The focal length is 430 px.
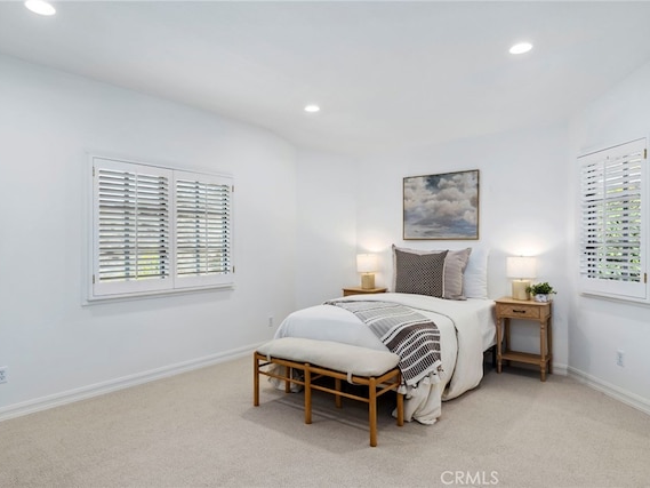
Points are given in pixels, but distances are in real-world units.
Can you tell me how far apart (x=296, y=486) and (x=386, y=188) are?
4.16m

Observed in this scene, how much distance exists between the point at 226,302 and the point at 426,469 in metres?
2.76

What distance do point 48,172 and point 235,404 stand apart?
7.51 feet

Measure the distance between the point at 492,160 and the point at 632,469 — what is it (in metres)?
3.33

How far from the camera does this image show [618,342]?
3.54 metres

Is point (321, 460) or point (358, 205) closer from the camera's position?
point (321, 460)

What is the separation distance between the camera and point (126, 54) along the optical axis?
9.69 ft

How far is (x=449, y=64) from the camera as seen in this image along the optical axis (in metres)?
3.09

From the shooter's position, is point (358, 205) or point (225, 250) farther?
point (358, 205)

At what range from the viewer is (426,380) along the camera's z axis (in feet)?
9.73

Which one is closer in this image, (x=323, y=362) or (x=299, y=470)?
(x=299, y=470)

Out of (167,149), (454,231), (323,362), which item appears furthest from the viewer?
(454,231)

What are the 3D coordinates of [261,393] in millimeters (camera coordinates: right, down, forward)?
(-538, 1254, 3555)

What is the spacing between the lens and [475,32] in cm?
263

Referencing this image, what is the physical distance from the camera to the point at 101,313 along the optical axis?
3.49 m

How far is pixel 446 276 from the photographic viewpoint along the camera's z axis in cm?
451

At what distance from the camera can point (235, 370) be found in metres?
4.17

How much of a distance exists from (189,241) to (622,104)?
12.9ft

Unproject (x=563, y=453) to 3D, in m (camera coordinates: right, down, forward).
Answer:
(1.41, 1.24, 2.57)

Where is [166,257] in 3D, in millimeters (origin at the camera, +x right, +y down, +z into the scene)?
(-1478, 128, 3916)

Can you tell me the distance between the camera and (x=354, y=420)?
3031 millimetres

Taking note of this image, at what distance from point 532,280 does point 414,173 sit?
191cm

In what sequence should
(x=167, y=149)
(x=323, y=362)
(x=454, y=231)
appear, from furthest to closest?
(x=454, y=231), (x=167, y=149), (x=323, y=362)
